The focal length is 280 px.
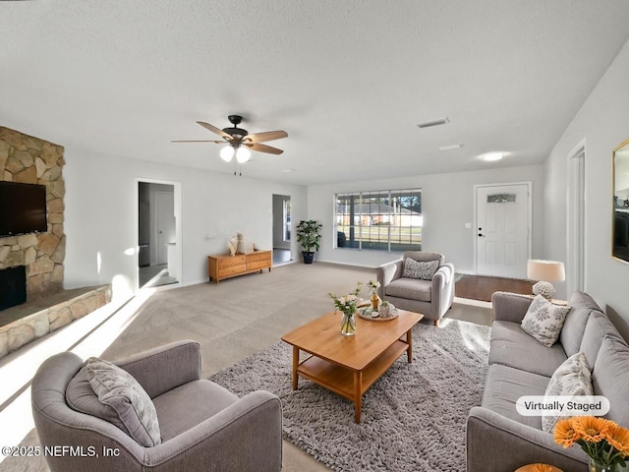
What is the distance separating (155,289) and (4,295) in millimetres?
2102

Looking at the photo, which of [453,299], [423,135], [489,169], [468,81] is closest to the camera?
[468,81]

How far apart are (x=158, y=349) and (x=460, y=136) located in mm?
3937

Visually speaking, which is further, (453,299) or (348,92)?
(453,299)

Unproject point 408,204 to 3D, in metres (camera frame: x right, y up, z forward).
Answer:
(2.42, 0.82, 7.18)

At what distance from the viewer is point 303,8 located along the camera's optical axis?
143cm

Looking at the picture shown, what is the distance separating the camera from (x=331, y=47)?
1752mm

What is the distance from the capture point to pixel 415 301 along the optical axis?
363 centimetres

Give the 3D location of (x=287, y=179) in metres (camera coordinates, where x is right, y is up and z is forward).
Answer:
(-0.72, 1.50, 7.41)

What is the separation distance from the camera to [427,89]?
2.32 metres

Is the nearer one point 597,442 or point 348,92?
point 597,442

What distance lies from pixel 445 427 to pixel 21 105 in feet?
14.4

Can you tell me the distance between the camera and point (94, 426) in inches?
35.4

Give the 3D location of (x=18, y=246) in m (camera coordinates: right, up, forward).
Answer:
(-3.68, -0.13, 3.47)

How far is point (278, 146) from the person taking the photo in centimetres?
408

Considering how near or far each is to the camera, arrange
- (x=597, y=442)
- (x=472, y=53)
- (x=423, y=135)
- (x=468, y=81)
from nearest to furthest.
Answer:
(x=597, y=442), (x=472, y=53), (x=468, y=81), (x=423, y=135)

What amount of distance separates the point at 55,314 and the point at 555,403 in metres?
4.67

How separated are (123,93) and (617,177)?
3.69 metres

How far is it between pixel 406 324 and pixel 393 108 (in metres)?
2.06

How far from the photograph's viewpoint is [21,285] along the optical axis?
11.4ft

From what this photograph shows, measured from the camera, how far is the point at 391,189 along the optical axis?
7309 millimetres

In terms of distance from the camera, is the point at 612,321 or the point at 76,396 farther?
the point at 612,321

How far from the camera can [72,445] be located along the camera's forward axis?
2.94 feet
